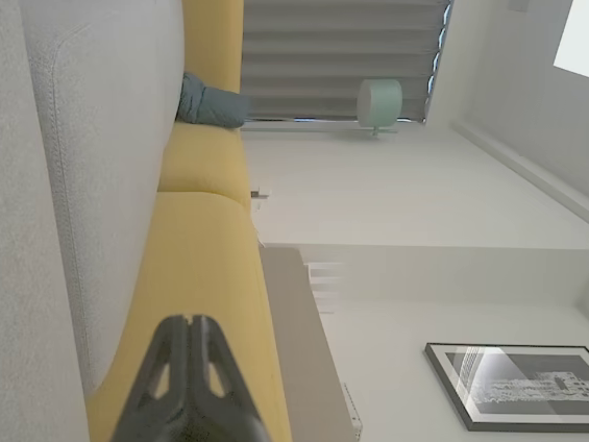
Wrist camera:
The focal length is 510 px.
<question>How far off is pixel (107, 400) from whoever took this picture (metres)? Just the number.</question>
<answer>0.80</answer>
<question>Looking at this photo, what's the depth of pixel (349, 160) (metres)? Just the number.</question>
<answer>3.23</answer>
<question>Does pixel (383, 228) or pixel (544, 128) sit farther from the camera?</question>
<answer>pixel (544, 128)</answer>
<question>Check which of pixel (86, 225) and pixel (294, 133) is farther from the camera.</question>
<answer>pixel (294, 133)</answer>
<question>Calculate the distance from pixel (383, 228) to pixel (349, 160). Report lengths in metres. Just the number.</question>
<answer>0.95</answer>
